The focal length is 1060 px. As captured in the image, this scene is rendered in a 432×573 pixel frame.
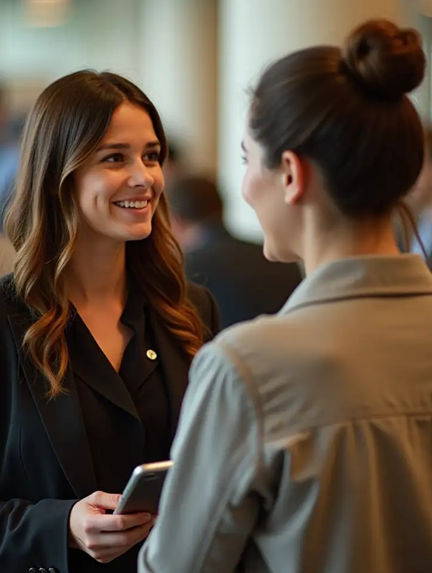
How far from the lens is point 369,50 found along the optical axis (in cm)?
147

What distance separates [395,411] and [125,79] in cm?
112

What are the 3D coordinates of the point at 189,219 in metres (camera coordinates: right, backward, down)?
(-0.12, -4.69, -0.30)

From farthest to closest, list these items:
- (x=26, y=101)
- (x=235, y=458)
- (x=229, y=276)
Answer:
(x=26, y=101) → (x=229, y=276) → (x=235, y=458)

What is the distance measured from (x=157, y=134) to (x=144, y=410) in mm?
613

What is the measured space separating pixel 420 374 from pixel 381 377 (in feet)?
0.20

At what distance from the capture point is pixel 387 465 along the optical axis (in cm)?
142

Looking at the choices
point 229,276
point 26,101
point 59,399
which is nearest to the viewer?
point 59,399

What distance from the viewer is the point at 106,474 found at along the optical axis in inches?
80.9

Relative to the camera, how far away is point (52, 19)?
111ft

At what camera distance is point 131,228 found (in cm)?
218

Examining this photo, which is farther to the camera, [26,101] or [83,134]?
[26,101]

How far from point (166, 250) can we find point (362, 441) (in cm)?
105

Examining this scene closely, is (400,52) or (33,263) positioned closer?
(400,52)

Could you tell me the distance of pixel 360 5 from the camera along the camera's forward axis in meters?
6.52

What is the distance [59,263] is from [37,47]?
117ft

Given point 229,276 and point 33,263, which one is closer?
point 33,263

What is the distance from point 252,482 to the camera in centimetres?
138

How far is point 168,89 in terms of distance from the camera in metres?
14.7

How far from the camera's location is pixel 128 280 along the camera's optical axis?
2.36 meters

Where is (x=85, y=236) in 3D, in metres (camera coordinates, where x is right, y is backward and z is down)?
(-0.27, -2.24, -0.11)

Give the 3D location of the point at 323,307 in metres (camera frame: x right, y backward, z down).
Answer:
(0.15, -1.46, 0.03)

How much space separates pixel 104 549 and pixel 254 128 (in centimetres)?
81
